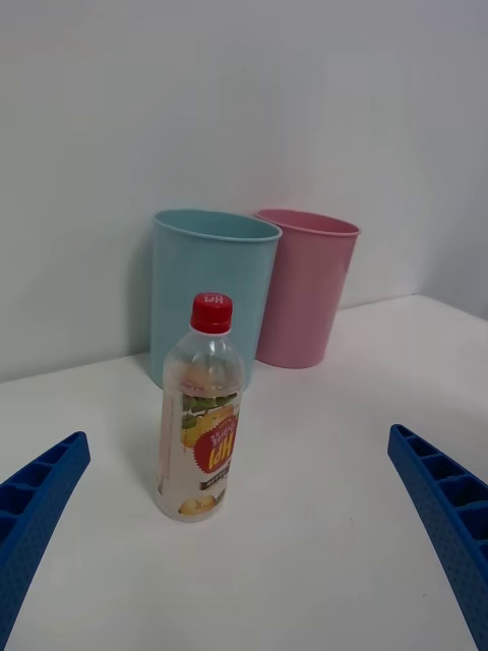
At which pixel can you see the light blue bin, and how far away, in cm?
(211, 262), 44.9 cm

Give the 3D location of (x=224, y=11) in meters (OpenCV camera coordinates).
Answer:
(-0.023, -0.391, 0.490)

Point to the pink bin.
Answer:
(302, 286)

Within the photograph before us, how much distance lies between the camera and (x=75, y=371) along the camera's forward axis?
554 mm

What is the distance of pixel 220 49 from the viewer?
0.506 metres

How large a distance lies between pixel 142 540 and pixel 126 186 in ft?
1.329

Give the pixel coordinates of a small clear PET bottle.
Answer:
[201, 411]

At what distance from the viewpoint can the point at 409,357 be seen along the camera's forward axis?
0.731m

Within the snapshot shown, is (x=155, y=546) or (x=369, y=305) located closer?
(x=155, y=546)

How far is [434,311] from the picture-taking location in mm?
986

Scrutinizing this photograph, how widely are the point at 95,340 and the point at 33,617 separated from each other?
35.5 centimetres

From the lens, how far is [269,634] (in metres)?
0.280

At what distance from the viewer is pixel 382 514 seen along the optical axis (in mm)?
390

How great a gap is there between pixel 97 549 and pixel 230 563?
11.0 cm

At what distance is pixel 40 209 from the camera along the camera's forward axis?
0.462m

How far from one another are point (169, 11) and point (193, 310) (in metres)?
0.386

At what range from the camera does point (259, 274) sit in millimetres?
481

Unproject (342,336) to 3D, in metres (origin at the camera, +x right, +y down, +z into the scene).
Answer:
(0.194, 0.017, 0.778)

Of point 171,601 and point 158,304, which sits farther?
point 158,304

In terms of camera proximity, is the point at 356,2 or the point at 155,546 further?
the point at 356,2
